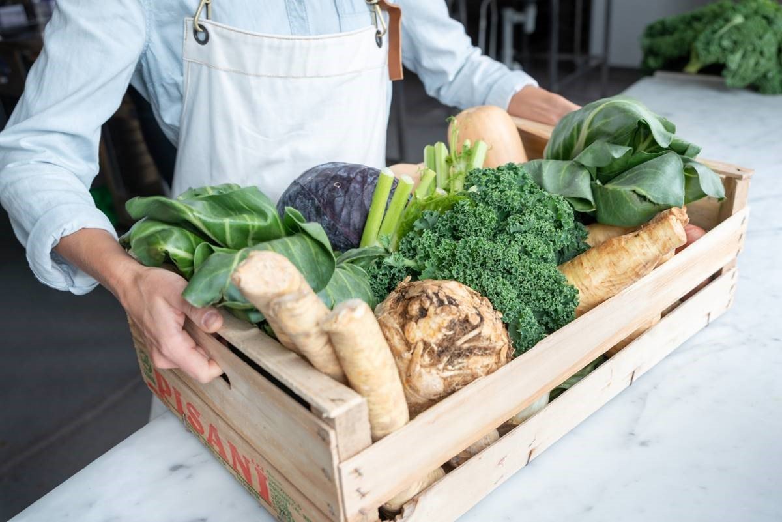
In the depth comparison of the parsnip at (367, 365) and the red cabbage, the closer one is the parsnip.
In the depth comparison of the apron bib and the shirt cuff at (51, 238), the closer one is the shirt cuff.
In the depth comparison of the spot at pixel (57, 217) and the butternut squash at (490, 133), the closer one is the spot at pixel (57, 217).
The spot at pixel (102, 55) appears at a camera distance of 118.5 cm.
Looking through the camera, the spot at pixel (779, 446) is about 104.3 cm away.
